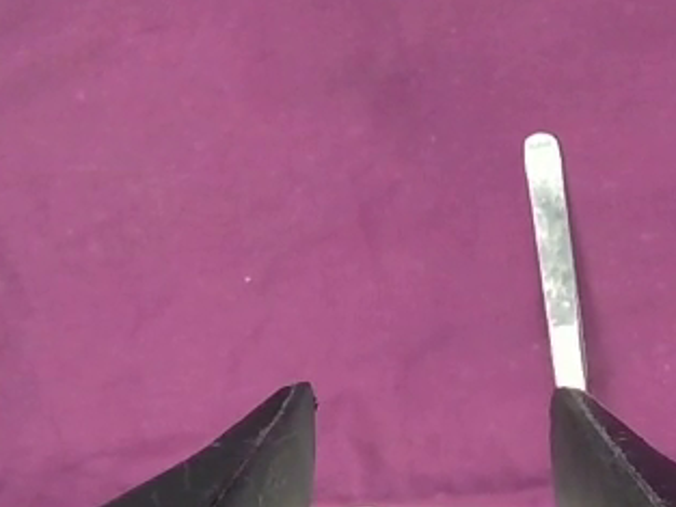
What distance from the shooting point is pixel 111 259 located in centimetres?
29.5

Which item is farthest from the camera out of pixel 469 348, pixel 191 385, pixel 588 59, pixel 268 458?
pixel 191 385

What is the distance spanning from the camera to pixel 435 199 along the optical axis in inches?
10.07

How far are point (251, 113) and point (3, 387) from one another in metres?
0.154

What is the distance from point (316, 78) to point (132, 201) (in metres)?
0.076

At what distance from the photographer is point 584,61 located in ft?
0.747

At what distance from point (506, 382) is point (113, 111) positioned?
15.0 centimetres

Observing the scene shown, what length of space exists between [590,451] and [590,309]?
0.520ft

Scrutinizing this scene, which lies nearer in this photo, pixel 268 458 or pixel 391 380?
pixel 268 458

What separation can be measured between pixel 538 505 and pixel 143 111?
187mm

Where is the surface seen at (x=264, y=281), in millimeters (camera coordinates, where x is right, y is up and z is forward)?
(-23, -10, 283)

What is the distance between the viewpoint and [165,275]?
29.2 centimetres

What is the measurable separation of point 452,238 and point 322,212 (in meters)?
0.041

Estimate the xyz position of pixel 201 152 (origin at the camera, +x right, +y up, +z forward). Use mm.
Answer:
(-41, 31, 269)

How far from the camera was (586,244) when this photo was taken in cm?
25.0

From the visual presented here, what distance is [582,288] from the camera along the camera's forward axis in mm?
256

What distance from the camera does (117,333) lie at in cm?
30.8

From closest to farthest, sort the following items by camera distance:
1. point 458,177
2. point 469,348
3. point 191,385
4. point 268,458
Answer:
point 268,458
point 458,177
point 469,348
point 191,385

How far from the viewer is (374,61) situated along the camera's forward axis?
0.242 metres

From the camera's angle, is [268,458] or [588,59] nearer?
[268,458]

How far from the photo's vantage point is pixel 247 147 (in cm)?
26.4

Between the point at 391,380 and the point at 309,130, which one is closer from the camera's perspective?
the point at 309,130

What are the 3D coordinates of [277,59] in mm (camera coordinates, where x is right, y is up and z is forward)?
(-17, 55, 249)
